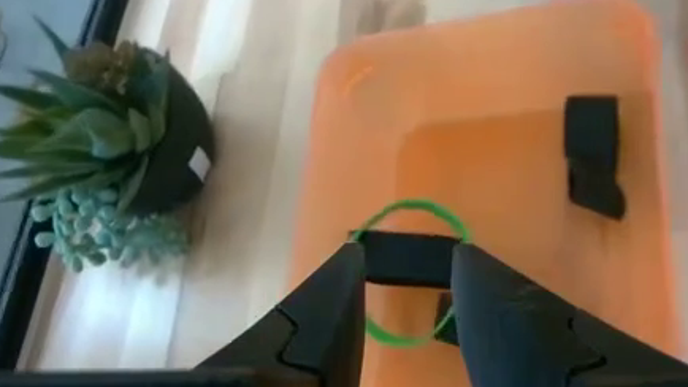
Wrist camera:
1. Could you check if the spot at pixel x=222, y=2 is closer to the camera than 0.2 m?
No
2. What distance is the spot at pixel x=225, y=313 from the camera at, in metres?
Approximately 0.286 m
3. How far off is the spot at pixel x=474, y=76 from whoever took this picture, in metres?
Approximately 0.223 m
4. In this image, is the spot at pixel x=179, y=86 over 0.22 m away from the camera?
Yes
